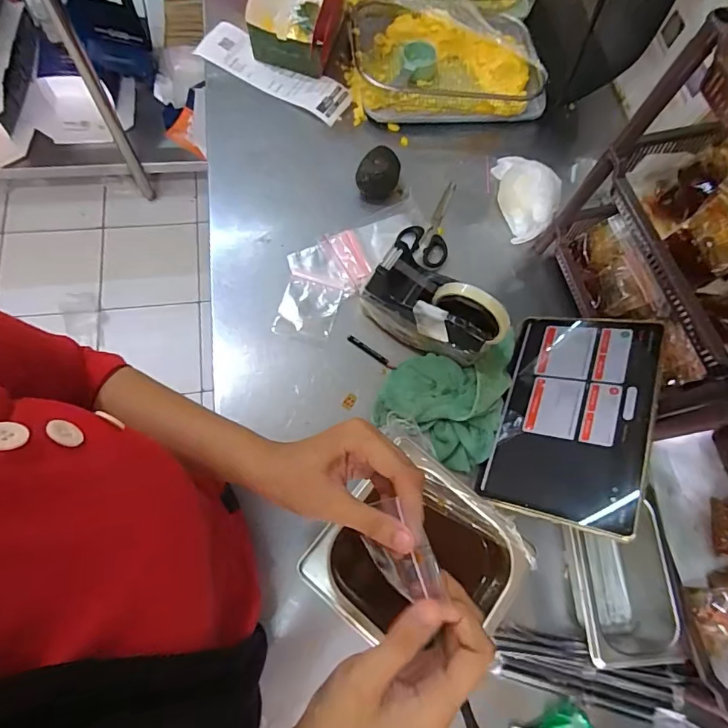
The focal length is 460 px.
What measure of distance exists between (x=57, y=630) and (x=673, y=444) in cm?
65.0

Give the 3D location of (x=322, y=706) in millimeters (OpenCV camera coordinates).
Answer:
(-22, 188, 260)

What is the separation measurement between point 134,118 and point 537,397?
1600 millimetres

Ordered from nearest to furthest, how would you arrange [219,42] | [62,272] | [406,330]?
[406,330] → [219,42] → [62,272]

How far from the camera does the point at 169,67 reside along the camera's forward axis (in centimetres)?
149.9

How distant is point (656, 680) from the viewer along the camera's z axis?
49.4 cm

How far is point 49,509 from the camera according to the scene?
0.696 feet

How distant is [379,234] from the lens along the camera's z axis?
0.650 meters

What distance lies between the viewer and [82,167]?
1.445 m

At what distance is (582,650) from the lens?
0.496 m

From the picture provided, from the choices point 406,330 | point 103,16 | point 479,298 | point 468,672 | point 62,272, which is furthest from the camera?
point 62,272

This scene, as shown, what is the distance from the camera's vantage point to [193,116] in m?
1.503

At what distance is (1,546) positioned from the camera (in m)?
0.192

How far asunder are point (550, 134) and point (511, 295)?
0.297 metres

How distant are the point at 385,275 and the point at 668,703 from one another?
0.544 metres

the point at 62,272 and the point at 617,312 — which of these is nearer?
the point at 617,312

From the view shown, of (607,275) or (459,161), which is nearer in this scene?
(607,275)

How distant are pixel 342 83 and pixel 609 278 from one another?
505mm

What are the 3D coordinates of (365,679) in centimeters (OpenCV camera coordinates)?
(0.1, 16.8, 25.2)

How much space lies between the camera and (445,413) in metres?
0.540

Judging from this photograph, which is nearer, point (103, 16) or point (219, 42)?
point (219, 42)

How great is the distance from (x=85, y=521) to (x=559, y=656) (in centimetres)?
49.1

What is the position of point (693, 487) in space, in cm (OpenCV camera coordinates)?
(41.3, 15.3, 57.3)
